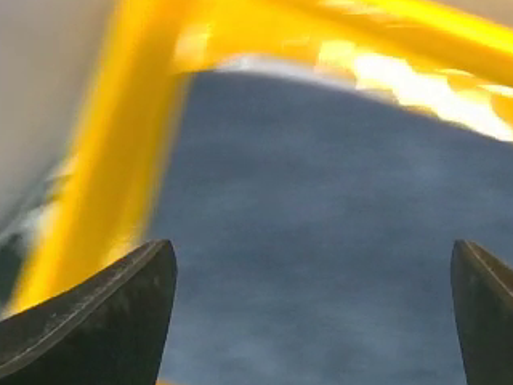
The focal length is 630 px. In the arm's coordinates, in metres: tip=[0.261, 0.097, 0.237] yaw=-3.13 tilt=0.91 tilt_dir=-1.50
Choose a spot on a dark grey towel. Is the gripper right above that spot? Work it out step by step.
Dark grey towel: at (315, 204)
Going straight down, the gripper lands at: (347, 227)
Offset right in the image ~ -0.015 m
Offset up in the image ~ 0.010 m
Image right, in the arm's axes = (cos(yaw), sin(yaw)) = (cos(-3.13), sin(-3.13)) = (-1.000, -0.012)
Image up, in the arm's axes = (-sin(yaw), cos(yaw)) = (0.012, -1.000)
Move = offset right * image right + offset up * image up = -0.015 * (-1.000, -0.012) + 0.010 * (0.012, -1.000) = (0.015, -0.010) m
New position = tip + move = (0.261, 0.097) + (0.015, -0.010) = (0.276, 0.087) m
Distance to move = sqrt(0.015**2 + (-0.010)**2) = 0.018 m
Lined up (within 0.02 m)? 0.018 < 0.02, so yes
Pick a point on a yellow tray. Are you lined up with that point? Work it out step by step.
Yellow tray: at (209, 0)
Going straight down, the gripper lands at: (347, 227)
Offset right in the image ~ -0.086 m
Offset up in the image ~ 0.128 m
Image right, in the arm's axes = (cos(yaw), sin(yaw)) = (cos(-3.13), sin(-3.13)) = (-1.000, -0.012)
Image up, in the arm's axes = (-sin(yaw), cos(yaw)) = (0.012, -1.000)
Move = offset right * image right + offset up * image up = -0.086 * (-1.000, -0.012) + 0.128 * (0.012, -1.000) = (0.088, -0.127) m
New position = tip + move = (0.261, 0.097) + (0.088, -0.127) = (0.349, -0.030) m
Distance to move = sqrt(0.088**2 + (-0.127)**2) = 0.155 m
Lined up (within 0.02 m)? 0.155 >= 0.02, so no
